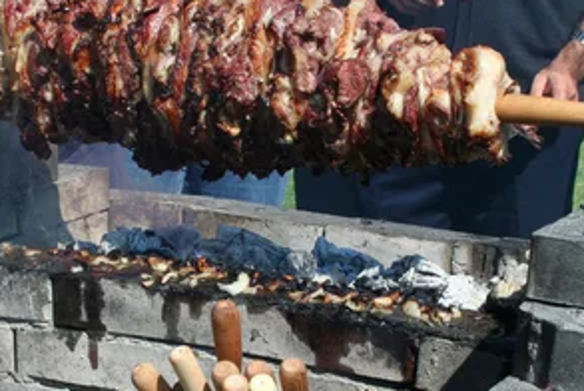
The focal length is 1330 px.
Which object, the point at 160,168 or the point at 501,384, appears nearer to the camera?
the point at 501,384

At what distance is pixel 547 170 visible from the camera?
5841 mm

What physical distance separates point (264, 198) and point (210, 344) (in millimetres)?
2520

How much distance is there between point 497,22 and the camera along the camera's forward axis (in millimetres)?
5771

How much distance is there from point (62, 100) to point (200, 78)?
500 mm

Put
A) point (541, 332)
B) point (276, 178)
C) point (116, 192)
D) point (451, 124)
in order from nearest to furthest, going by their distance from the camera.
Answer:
point (541, 332) < point (451, 124) < point (116, 192) < point (276, 178)

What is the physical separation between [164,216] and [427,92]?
71.2 inches

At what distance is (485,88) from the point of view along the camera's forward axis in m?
3.38

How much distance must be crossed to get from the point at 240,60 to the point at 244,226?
121cm

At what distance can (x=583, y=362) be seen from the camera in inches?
111

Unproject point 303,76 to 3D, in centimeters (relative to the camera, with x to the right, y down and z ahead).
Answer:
(3, -31, 355)

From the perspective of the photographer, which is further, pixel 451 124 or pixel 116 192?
pixel 116 192

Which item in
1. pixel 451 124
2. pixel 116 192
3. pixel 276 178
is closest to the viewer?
pixel 451 124

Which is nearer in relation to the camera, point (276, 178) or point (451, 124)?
point (451, 124)

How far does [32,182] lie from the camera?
463cm

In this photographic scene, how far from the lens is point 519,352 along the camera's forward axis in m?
2.96

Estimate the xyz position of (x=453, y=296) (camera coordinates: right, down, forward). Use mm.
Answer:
(446, 279, 3695)

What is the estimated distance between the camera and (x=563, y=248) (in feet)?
9.71

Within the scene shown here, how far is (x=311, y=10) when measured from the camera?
3.61 meters

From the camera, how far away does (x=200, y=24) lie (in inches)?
146

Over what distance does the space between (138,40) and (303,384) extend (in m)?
1.61

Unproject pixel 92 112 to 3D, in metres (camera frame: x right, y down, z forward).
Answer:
(-0.59, -0.25, 3.95)

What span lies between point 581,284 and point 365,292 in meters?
0.91
